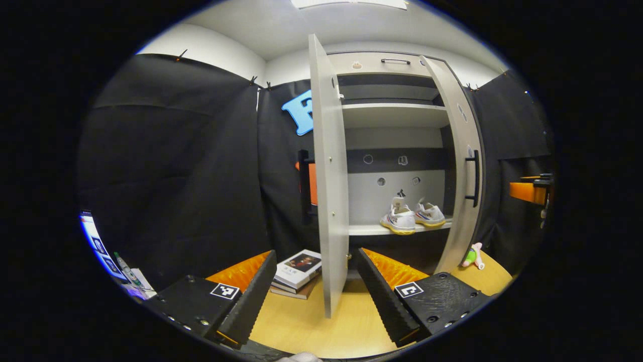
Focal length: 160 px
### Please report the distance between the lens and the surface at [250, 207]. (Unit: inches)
around 33.0 inches

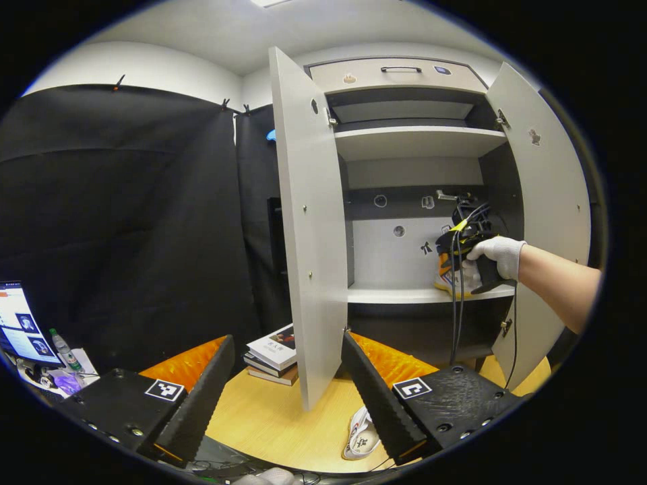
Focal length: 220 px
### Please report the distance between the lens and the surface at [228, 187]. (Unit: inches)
around 35.0 inches

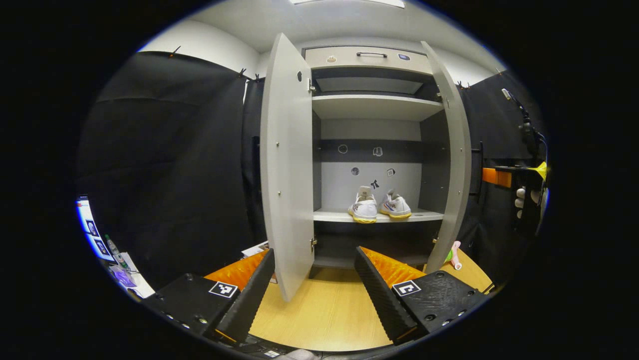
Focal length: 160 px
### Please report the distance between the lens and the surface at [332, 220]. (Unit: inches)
around 18.9 inches

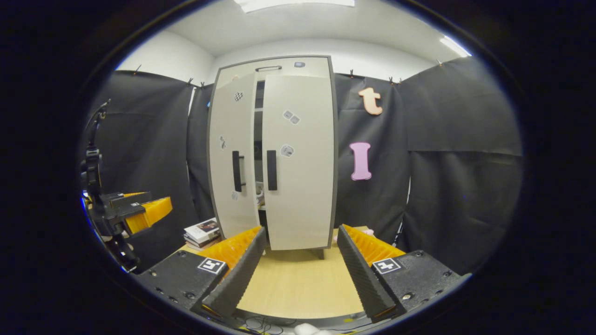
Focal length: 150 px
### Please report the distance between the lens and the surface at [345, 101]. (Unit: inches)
around 39.9 inches

